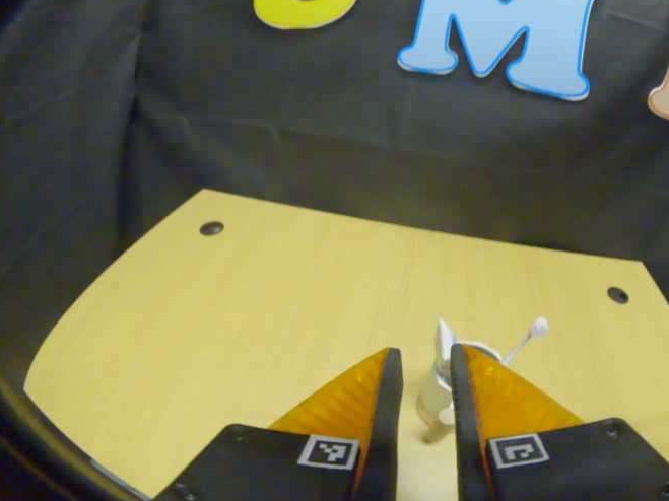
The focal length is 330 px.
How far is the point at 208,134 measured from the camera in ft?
2.881

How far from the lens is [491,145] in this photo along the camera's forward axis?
1.955 feet

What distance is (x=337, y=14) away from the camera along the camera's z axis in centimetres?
56.0

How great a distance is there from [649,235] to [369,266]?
68.9cm

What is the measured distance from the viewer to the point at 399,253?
655 millimetres

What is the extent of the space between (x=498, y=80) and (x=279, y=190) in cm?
63.3

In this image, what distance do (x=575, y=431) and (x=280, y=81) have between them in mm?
869

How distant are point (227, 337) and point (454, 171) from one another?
590 millimetres

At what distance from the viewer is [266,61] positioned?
0.698m

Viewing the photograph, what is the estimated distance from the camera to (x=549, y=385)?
0.368m

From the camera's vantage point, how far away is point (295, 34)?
634 mm

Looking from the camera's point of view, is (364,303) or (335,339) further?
(364,303)

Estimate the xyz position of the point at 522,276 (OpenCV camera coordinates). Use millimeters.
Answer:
(372, 69, 574)

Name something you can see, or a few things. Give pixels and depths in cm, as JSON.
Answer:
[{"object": "pale wooden counter", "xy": [265, 299], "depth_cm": 55.3}]

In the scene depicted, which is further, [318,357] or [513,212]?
[513,212]

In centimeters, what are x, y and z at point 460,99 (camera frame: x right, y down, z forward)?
(24.8, -35.8, 57.1)

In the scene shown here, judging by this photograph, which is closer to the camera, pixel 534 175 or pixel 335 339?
pixel 335 339

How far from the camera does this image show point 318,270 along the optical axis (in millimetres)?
615
